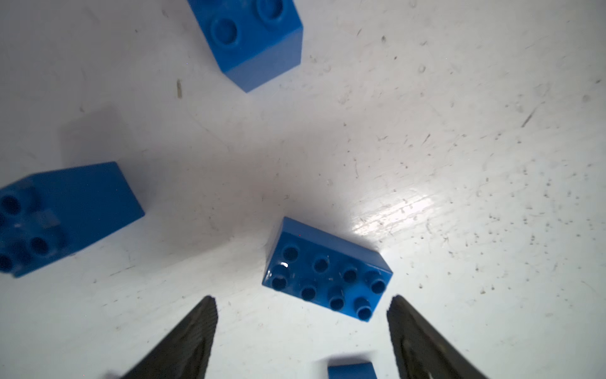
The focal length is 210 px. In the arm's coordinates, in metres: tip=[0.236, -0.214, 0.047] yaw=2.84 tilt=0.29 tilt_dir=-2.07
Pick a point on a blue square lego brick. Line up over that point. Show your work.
Blue square lego brick: at (325, 270)
Spot straight below the gripper: (300, 284)
Gap right in the image ≈ 0.012 m
Gap up in the image ≈ 0.008 m
Image right, in the arm's axes = (cos(yaw), sin(yaw)) = (cos(2.84), sin(2.84)) = (-0.955, 0.297)
Image up, in the arm's axes = (-sin(yaw), cos(yaw)) = (-0.297, -0.955)
Move = gap right × image right + gap up × image up = 0.012 × (-0.955, 0.297) + 0.008 × (-0.297, -0.955) = (-0.014, -0.004) m
Goal = tip + move = (0.236, -0.214) + (-0.014, -0.004) = (0.222, -0.218) m
Distance to move = √((-0.014)² + (-0.004)²) = 0.015 m
Lined up before the move (within 0.02 m)? 0.015 < 0.02, so yes
